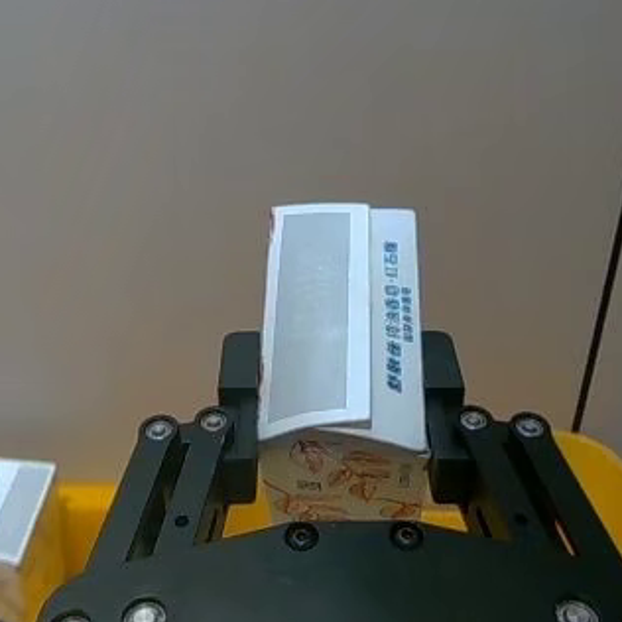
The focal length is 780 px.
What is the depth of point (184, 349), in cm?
39.0
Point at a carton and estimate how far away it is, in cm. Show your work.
Location: (341, 428)
Edge pixels: (262, 363), (420, 360)
Apparent span = sqrt((420 - 262)**2 + (363 - 360)**2) = 158 px
Real span ~ 3.2 cm
Distance from the camera = focal length * real span / apparent span = 780 * 3.2 / 158 = 15.8 cm
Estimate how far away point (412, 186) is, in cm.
34.5
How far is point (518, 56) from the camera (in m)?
0.317
